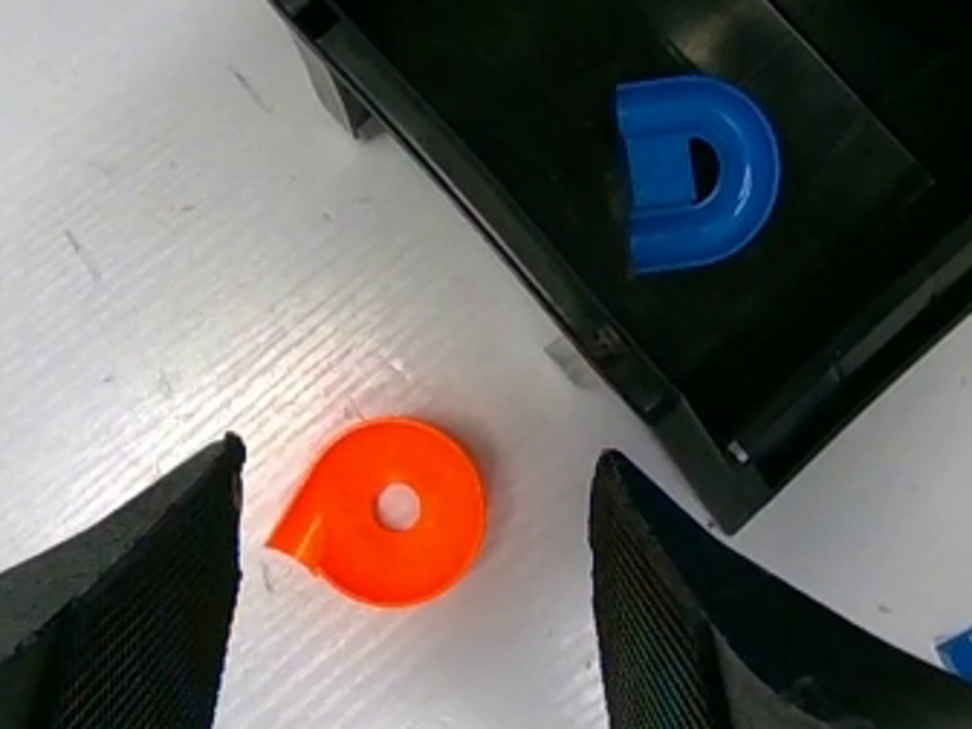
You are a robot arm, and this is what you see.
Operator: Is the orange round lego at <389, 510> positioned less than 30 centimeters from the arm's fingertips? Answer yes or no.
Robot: Yes.
